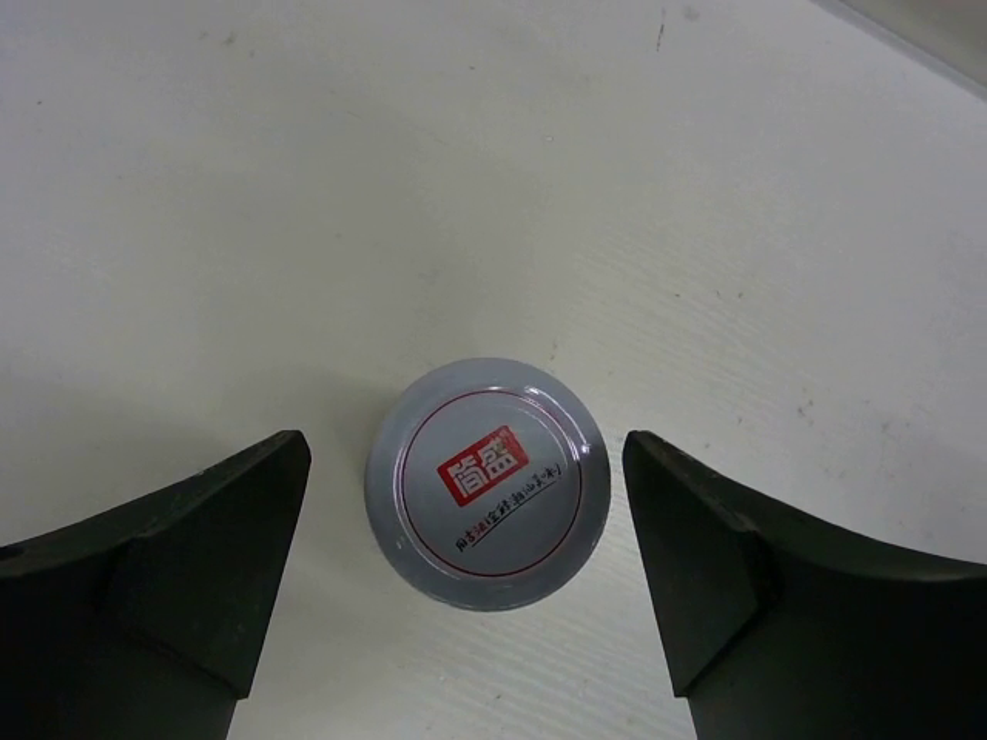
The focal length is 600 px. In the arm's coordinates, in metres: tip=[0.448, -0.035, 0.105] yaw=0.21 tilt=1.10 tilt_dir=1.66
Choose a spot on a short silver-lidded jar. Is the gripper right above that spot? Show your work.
Short silver-lidded jar: at (486, 484)
Spot straight below the gripper: (462, 445)
Gap right in the picture ~ 0.005 m
Gap up in the picture ~ -0.010 m
Picture right, in the arm's axes = (cos(yaw), sin(yaw)) = (cos(0.21), sin(0.21)) = (0.978, 0.208)
Picture up, in the arm's axes = (-sin(yaw), cos(yaw)) = (-0.208, 0.978)
Move = gap right * picture right + gap up * picture up = 0.005 * (0.978, 0.208) + (-0.010) * (-0.208, 0.978) = (0.007, -0.009) m
Goal = tip + move = (0.448, -0.035) + (0.007, -0.009) = (0.455, -0.044) m
Distance to move = sqrt(0.007**2 + (-0.009)**2) = 0.011 m
Lined up (within 0.02 m)? 0.011 < 0.02, so yes
